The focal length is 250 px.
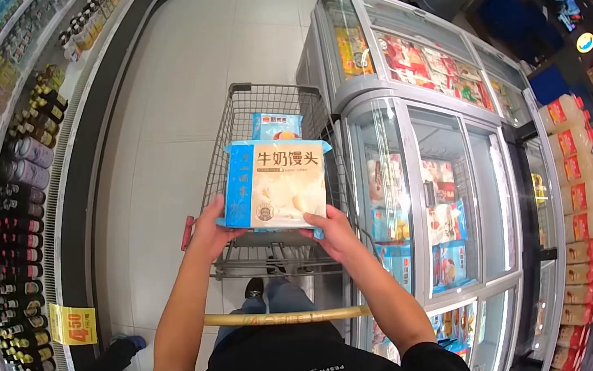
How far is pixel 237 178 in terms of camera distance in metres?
0.547

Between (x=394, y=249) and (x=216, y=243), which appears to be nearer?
(x=216, y=243)

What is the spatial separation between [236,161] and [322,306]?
980 mm

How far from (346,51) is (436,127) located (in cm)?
64.8

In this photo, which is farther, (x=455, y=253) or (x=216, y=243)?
(x=455, y=253)

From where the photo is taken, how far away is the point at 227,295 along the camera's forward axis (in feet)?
4.368

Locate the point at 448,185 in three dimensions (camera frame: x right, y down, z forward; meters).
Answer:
(0.838, -0.011, 1.207)

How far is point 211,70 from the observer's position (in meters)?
1.707

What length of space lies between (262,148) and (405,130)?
502mm

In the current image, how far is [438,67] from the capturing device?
126.2cm

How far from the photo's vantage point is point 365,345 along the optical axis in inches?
29.41

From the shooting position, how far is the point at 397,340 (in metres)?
0.396

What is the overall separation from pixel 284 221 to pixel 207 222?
0.520 ft

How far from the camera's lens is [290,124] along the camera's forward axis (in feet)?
3.680

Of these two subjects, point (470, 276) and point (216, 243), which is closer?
point (216, 243)

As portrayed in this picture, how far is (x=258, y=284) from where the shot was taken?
1394mm

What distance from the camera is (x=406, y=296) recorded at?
1.334 ft

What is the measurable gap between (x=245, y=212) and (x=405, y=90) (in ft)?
2.531

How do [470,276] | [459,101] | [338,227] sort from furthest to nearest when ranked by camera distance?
1. [470,276]
2. [459,101]
3. [338,227]

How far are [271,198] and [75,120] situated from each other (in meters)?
1.343

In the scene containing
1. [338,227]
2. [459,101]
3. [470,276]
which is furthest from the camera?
[470,276]

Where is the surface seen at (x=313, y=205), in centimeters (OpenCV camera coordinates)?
(3.6, 4.3, 54.1)

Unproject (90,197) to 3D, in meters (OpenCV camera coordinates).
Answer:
(-1.225, 0.051, 1.138)
